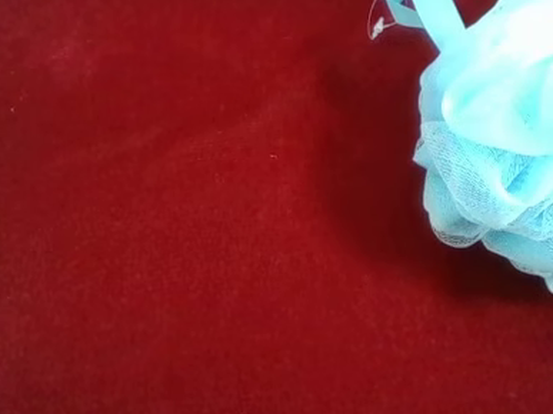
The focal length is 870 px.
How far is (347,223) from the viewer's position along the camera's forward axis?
1.363ft

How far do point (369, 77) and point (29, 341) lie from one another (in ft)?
0.710

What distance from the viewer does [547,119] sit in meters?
0.315

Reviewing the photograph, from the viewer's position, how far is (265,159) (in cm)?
43.6

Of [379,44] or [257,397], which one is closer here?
[257,397]

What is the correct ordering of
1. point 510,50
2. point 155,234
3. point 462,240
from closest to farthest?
point 510,50, point 462,240, point 155,234

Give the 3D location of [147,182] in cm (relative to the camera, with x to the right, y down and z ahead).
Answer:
(-6.4, -1.2, 43.2)

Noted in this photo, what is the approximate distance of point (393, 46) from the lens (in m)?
0.472

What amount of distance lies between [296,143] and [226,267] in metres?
0.078

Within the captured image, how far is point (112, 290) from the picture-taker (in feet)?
1.315

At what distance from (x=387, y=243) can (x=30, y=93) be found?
206 mm

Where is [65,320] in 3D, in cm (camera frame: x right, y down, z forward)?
(-9.5, 5.1, 39.4)

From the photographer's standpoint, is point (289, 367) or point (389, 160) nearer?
point (289, 367)

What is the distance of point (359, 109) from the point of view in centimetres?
45.1

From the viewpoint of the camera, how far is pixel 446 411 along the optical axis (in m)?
0.366

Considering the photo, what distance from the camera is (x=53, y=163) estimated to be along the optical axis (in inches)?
17.30

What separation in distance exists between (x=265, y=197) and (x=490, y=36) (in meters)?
0.137

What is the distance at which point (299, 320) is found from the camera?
390mm

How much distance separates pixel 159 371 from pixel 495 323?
14.8cm

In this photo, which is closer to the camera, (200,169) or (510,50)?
(510,50)

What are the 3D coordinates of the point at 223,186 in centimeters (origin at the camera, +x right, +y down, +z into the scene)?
(-2.6, -1.0, 42.9)

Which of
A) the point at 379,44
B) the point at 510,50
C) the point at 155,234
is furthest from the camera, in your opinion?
the point at 379,44

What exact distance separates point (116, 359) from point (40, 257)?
0.065 m
